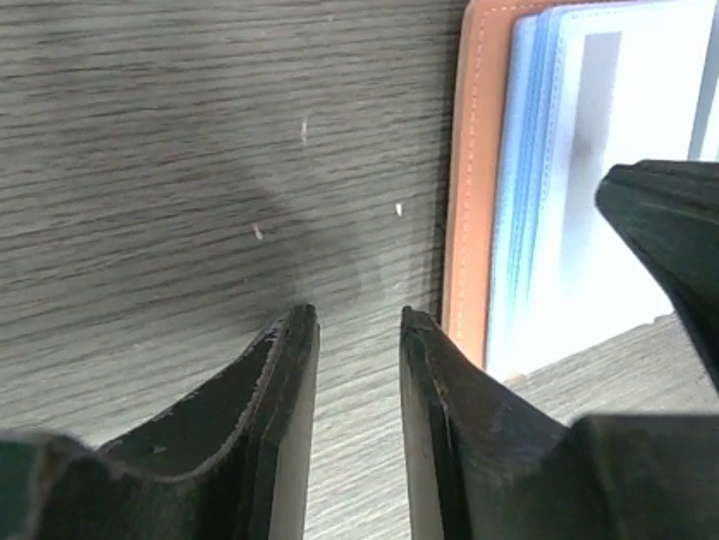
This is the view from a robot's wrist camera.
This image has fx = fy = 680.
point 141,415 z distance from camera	143 millimeters.
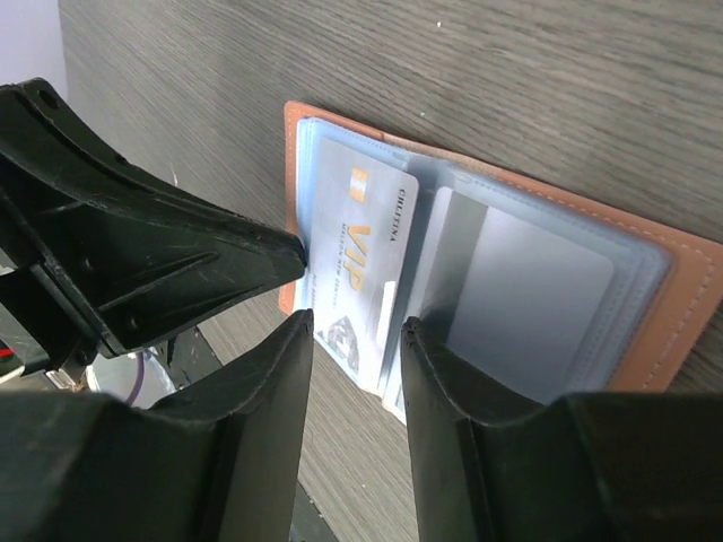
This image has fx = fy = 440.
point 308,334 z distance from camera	134 millimeters.
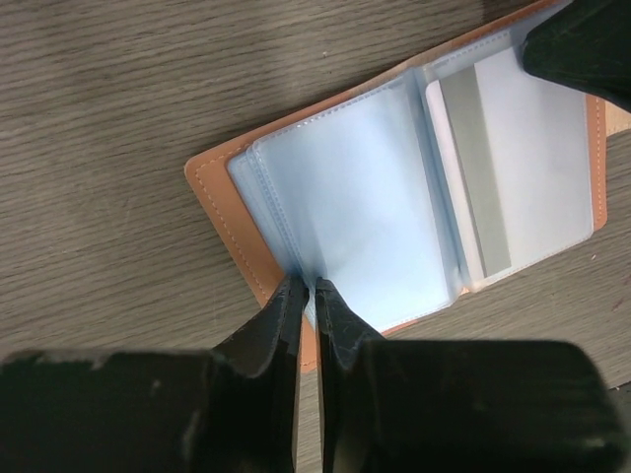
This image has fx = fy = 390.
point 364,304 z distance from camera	158 millimeters.
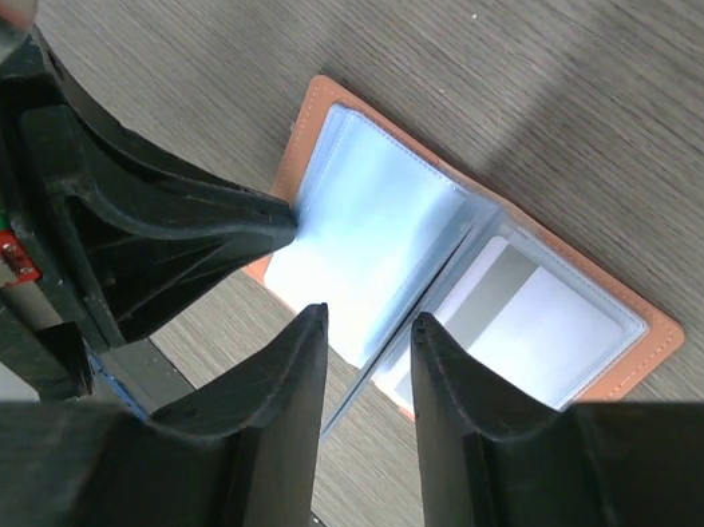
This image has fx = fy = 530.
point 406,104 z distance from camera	188 millimeters.
